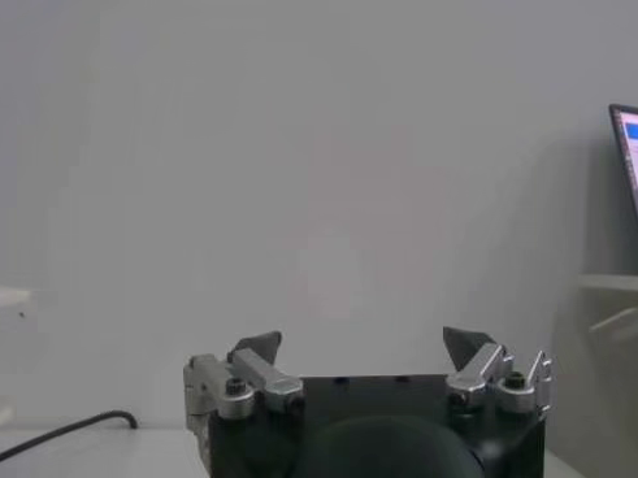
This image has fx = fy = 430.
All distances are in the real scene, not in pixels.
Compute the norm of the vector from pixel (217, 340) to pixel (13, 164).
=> 319 mm
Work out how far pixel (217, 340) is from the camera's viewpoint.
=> 546 mm
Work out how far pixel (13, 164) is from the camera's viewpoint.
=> 539 mm
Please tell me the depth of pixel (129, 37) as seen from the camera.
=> 556 mm
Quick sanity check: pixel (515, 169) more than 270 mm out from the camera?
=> yes
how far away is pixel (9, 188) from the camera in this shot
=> 538 mm
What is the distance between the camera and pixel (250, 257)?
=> 556 mm
